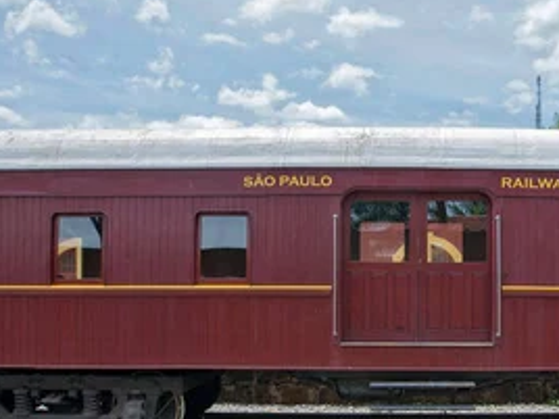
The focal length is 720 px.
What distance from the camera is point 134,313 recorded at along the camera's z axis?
8.65m

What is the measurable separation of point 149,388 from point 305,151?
337 centimetres

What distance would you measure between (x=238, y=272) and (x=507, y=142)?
3481 mm

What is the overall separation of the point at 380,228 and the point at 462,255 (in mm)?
1008

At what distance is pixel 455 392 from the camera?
325 inches

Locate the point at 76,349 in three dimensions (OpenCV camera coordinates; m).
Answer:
(-2.31, 1.64, 8.74)

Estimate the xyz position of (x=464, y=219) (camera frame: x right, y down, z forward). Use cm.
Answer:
(215, 11, 818)

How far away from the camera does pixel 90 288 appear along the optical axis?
879cm

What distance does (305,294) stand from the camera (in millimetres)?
8284

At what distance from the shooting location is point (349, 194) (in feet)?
27.5

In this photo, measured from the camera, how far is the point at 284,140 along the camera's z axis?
8582mm

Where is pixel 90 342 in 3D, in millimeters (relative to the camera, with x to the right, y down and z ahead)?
(-2142, 1564, 8709)

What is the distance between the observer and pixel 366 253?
837cm

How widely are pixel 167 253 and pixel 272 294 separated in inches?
51.5

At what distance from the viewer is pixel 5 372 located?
362 inches

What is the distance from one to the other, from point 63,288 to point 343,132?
3.73 meters

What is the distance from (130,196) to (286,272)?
202 centimetres

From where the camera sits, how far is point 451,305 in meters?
8.12

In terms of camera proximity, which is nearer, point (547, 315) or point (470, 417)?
point (547, 315)
